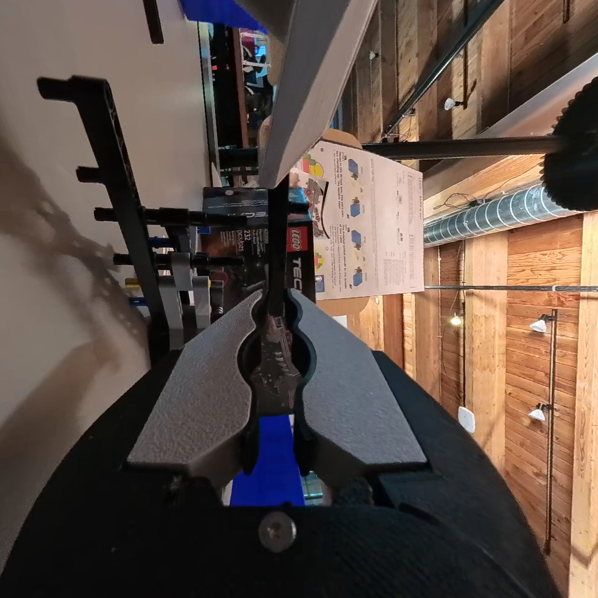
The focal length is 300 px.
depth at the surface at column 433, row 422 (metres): 0.073
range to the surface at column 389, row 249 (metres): 0.674
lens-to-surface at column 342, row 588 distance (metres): 0.041
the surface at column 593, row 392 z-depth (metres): 2.307
